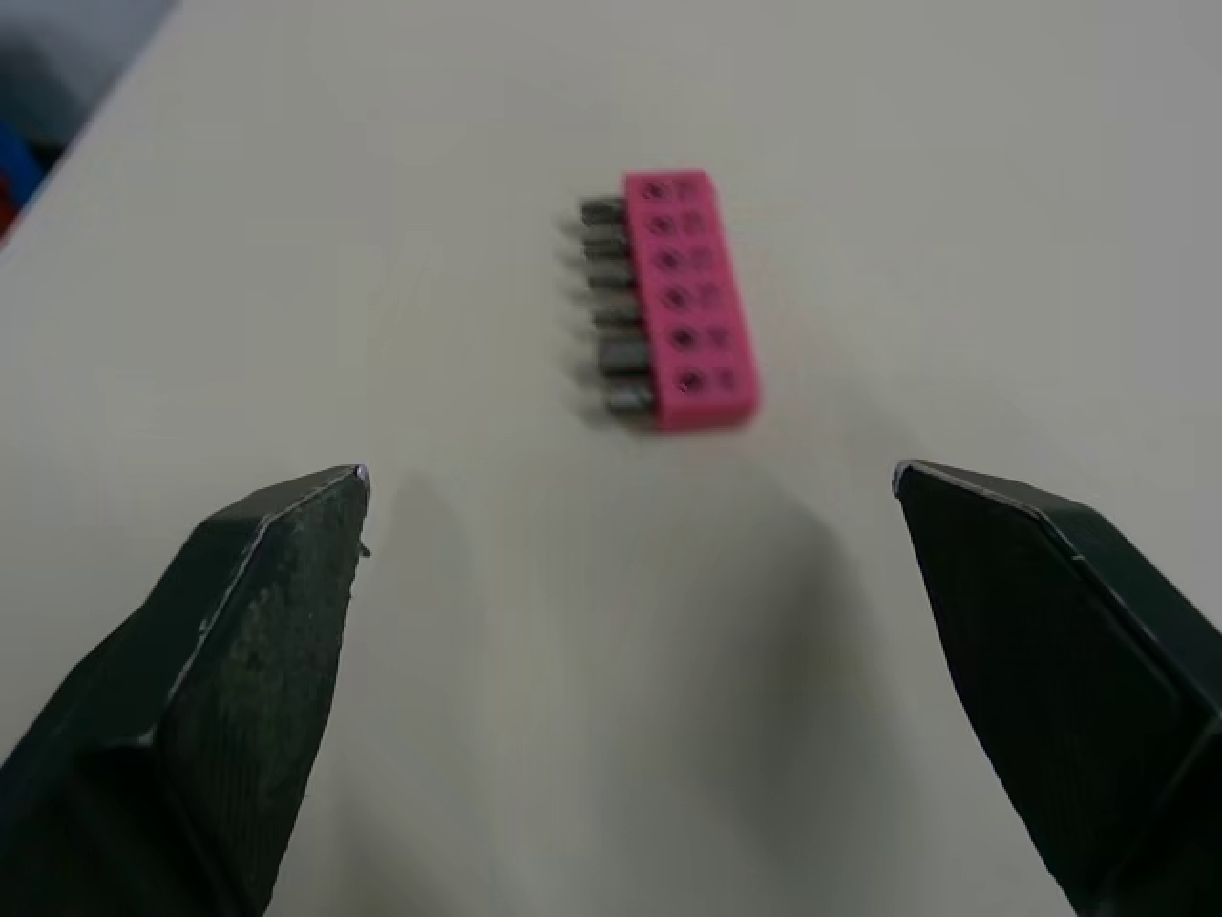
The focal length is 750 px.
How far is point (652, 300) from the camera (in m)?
0.129
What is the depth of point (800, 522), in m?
0.120
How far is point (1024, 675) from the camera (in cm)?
7.1
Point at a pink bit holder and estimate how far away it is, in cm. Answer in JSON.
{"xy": [676, 298], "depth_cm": 13.2}
